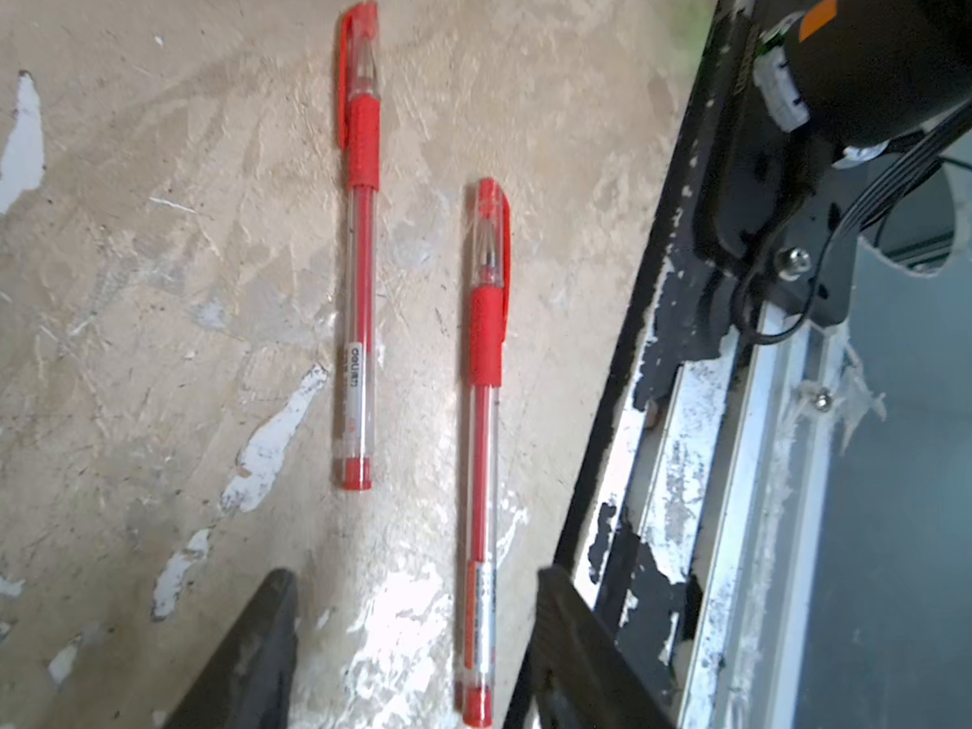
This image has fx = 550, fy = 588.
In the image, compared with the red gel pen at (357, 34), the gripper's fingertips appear lower.
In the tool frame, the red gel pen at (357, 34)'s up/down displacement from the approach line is 7.7 cm up.
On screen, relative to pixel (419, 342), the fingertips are lower.
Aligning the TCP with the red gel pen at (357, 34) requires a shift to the left.
